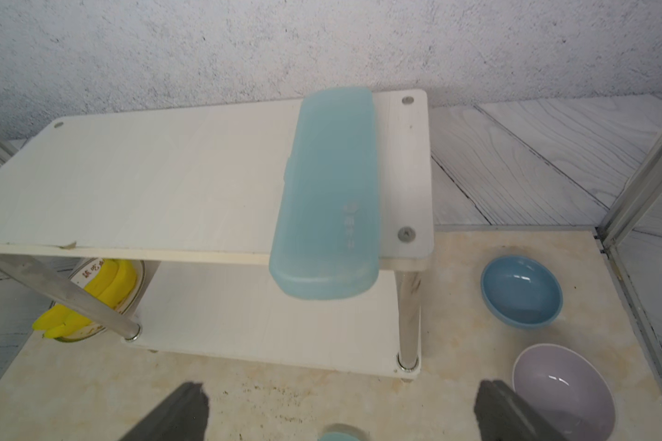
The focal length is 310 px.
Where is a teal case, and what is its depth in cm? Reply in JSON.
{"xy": [327, 239], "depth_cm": 21.0}
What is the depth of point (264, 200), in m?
0.267
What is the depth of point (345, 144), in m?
0.265
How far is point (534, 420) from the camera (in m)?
0.074
